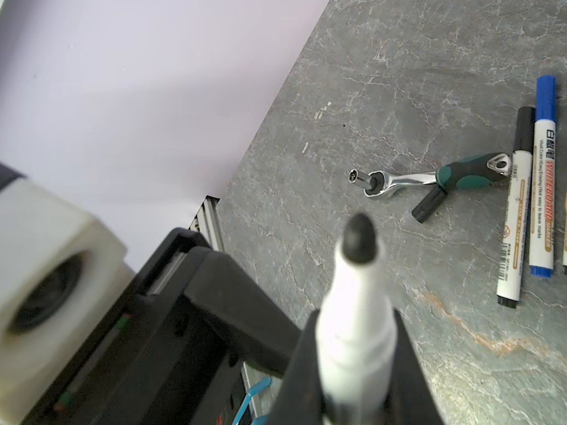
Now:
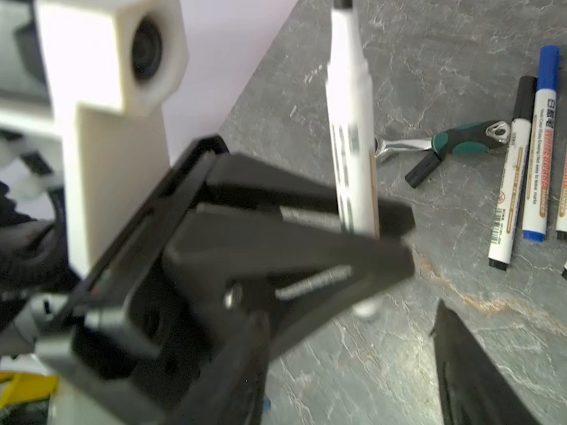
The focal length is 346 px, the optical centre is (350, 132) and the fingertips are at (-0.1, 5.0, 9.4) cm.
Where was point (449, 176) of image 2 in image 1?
[455, 209]
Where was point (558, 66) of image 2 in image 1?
[555, 96]
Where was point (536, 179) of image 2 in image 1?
[539, 212]
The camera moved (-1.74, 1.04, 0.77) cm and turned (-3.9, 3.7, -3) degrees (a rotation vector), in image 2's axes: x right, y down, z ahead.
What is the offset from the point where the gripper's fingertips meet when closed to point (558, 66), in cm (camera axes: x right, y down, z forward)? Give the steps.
Same point in image 1: (555, 96)
Lens distortion: small
With the camera's turn undone = (555, 96) rotated by (3.9, -3.7, 3) degrees = (530, 84)
Parallax in x = 530 - 558 = -28 px
Pixels from centre = 530 - 350 = 180 px
Depth = (focal length * move right - pixels from centre * move ahead) / parallax = (346 * (-1.74) - 180 * 0.77) / (-28) = (-602.04 - 138.6) / (-28) = -740.64 / (-28) = 26.5 cm
Right of the camera: about 15.8 cm
Down from the camera: about -4.7 cm
Offset = (right, down, depth) - fingertips = (15.8, -4.7, 26.5) - (-0.1, 5.0, 9.4) = (15.9, -9.7, 17.1) cm
Between the fingers? no
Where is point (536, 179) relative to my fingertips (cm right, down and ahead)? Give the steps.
Same point in image 1: (539, 212)
Lens distortion: small
With the camera's turn undone = (539, 212) rotated by (3.9, -3.7, 3) degrees = (505, 194)
Parallax in x = 505 - 536 = -31 px
Pixels from centre = 505 - 350 = 155 px
Depth = (focal length * move right - pixels from centre * move ahead) / parallax = (346 * (-1.74) - 155 * 0.77) / (-31) = (-602.04 - 119.35) / (-31) = -721.39 / (-31) = 23.3 cm
Right of the camera: about 12.5 cm
Down from the camera: about 3.0 cm
Offset = (right, down, depth) - fingertips = (12.5, 3.0, 23.3) - (-0.1, 5.0, 9.4) = (12.6, -2.0, 13.9) cm
Between the fingers? no
